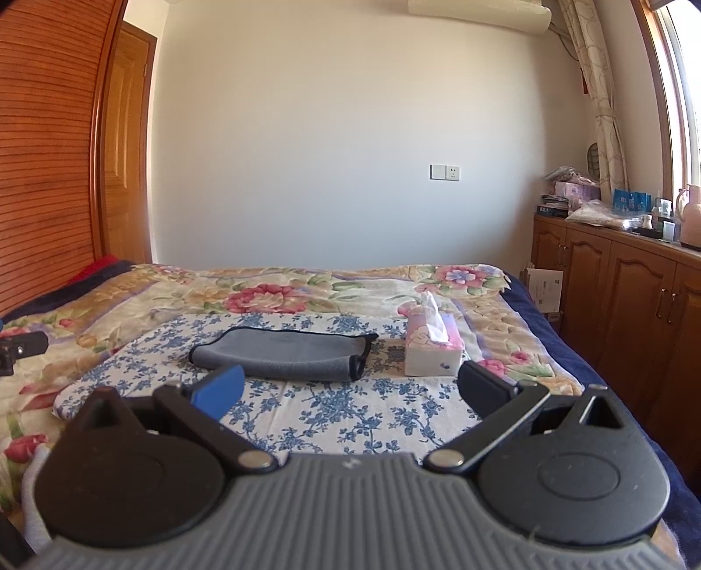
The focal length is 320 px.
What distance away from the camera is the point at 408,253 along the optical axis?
1.89 metres

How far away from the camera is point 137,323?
72.3cm

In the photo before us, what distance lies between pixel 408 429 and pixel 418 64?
1.93 m

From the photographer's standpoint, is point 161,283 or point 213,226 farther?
point 213,226

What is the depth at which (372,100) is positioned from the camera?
5.427ft

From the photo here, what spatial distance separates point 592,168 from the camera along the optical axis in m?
1.52

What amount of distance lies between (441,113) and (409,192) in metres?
0.52

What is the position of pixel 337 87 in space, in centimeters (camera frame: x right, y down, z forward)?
(-8.9, -116.7, 164.2)

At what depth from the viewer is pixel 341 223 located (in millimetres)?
1874

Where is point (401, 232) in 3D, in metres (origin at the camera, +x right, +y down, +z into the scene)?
(0.284, -0.319, 1.858)

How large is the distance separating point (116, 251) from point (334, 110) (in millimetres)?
1571

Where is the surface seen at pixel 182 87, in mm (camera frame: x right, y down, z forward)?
(-1152, -1353, 1665)

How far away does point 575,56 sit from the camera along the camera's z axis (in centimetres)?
134.8

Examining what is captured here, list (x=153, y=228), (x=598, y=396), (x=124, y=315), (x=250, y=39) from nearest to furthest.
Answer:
(x=598, y=396) < (x=124, y=315) < (x=250, y=39) < (x=153, y=228)

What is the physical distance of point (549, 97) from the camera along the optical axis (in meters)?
1.51

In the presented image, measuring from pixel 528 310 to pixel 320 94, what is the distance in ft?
5.27

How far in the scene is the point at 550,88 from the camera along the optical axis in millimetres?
1492

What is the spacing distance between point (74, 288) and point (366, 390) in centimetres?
97.9

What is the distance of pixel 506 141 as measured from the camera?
1.64 m

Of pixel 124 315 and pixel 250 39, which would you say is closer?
pixel 124 315

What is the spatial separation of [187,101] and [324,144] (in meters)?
1.02

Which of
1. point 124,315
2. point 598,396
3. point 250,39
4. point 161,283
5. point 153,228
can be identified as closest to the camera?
point 598,396

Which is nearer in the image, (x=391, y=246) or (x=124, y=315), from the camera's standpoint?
(x=124, y=315)
